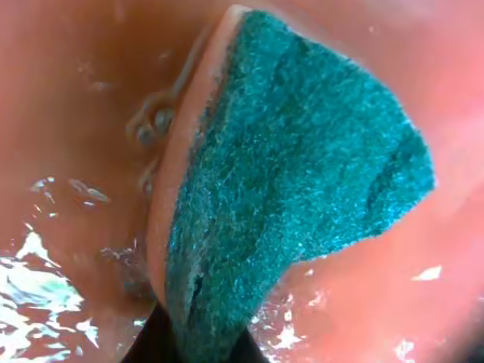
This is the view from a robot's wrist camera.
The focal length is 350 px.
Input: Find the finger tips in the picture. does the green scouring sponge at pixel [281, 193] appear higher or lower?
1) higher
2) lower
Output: 1
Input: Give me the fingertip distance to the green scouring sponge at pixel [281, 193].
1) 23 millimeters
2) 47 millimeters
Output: 2
